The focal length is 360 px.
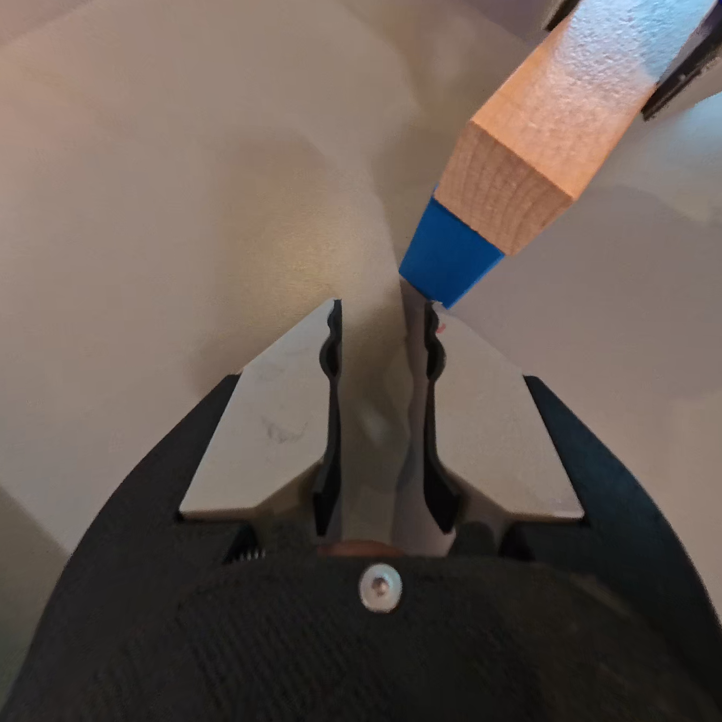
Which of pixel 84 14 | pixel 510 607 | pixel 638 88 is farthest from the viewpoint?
pixel 84 14

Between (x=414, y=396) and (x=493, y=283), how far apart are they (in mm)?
67

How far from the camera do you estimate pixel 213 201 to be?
6.27 inches

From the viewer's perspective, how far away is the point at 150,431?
0.143m

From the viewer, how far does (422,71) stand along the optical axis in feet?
0.596

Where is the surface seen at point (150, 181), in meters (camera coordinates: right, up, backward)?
(-0.090, 0.079, -0.158)

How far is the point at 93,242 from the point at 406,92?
0.164 meters

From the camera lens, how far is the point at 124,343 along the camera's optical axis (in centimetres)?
14.7

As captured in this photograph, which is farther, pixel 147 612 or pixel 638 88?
pixel 638 88

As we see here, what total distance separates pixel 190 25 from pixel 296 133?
0.253 ft

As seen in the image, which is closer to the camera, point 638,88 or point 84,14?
point 638,88

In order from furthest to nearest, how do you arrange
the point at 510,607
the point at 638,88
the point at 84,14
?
the point at 84,14 → the point at 638,88 → the point at 510,607

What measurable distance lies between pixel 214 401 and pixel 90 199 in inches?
5.03

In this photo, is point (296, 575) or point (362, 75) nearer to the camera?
point (296, 575)

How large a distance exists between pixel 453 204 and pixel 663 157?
19.0 cm

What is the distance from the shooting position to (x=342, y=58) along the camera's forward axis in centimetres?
17.8

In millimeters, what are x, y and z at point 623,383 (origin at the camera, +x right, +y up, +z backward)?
(125, -10, -163)

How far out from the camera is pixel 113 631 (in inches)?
2.13

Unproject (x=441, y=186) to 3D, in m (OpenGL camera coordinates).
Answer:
(0.023, 0.049, -0.095)

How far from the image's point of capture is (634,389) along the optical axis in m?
0.163

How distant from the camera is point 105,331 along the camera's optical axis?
0.147m

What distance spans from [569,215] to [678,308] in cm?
7.4

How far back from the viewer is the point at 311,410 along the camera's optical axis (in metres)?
0.085
